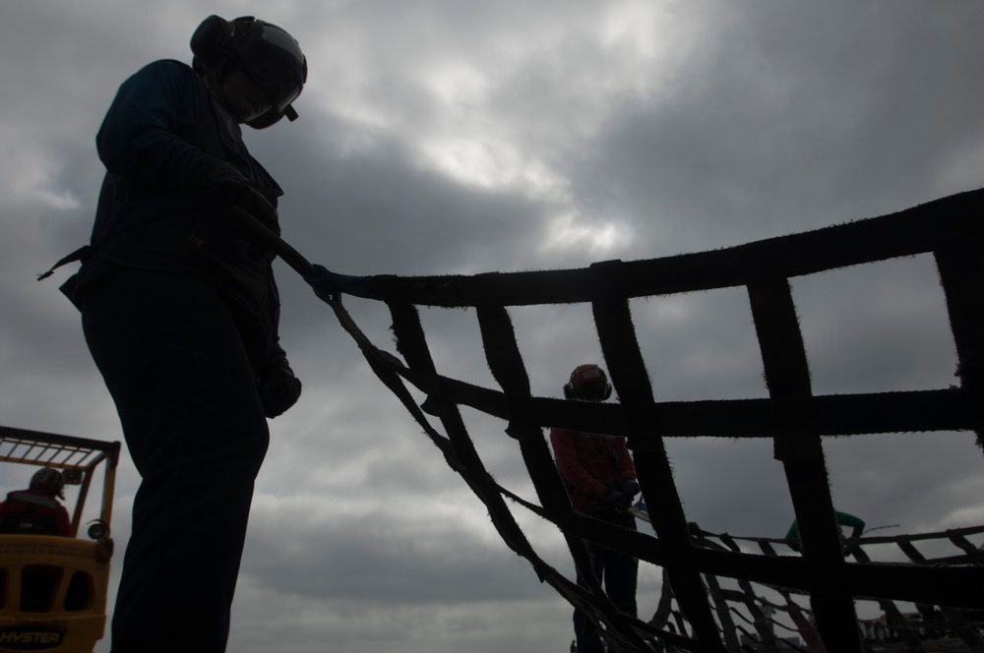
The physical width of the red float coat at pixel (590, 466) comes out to 1.3 feet.
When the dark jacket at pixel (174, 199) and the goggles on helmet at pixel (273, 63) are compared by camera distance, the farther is the goggles on helmet.
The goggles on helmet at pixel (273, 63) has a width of 0.5 feet.
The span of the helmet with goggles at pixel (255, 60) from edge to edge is 0.9 feet.
